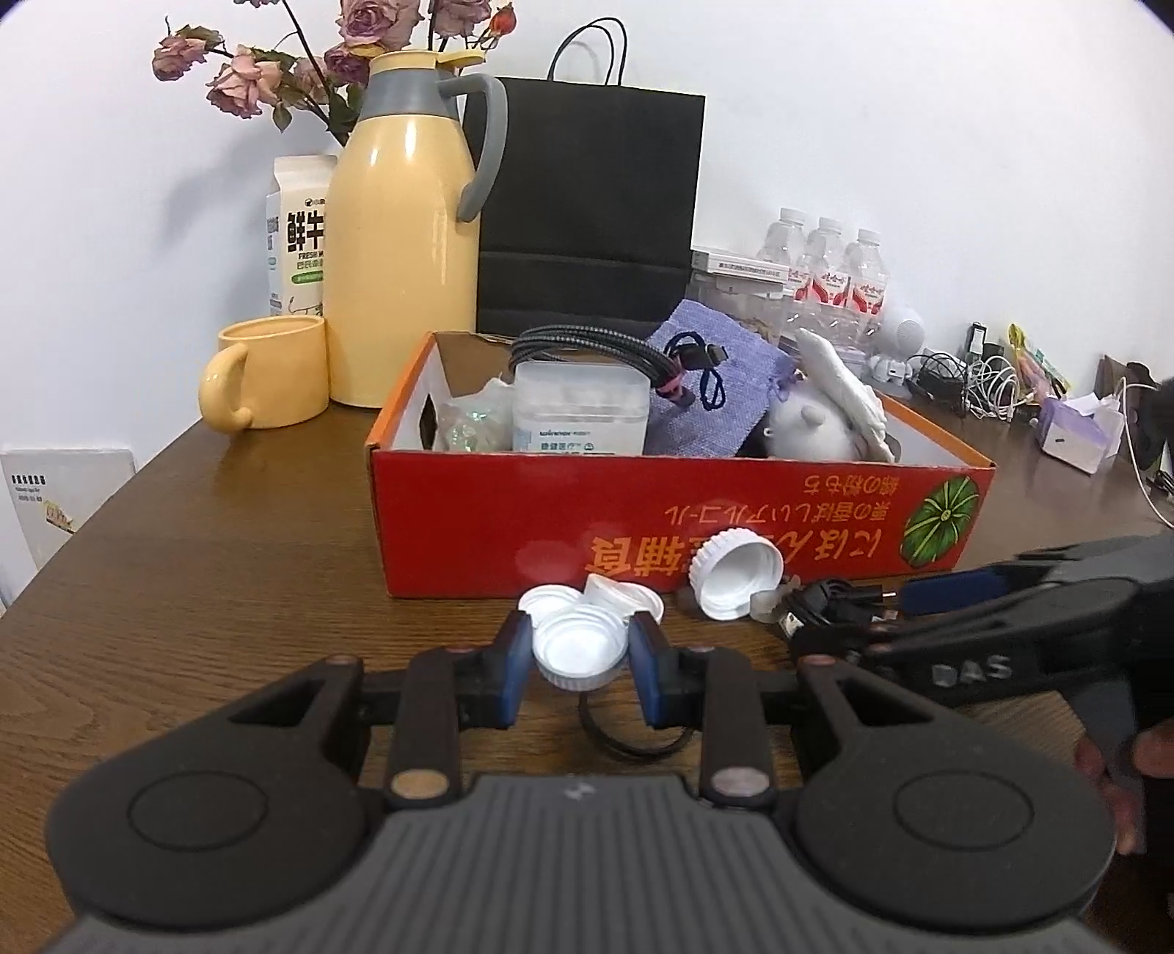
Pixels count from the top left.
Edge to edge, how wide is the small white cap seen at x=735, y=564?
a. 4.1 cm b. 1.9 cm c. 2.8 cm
a

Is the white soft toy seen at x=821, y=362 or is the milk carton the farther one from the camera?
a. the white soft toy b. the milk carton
b

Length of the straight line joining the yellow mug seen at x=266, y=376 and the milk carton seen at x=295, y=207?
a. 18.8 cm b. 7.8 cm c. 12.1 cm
a

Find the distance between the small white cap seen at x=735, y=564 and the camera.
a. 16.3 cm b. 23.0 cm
b

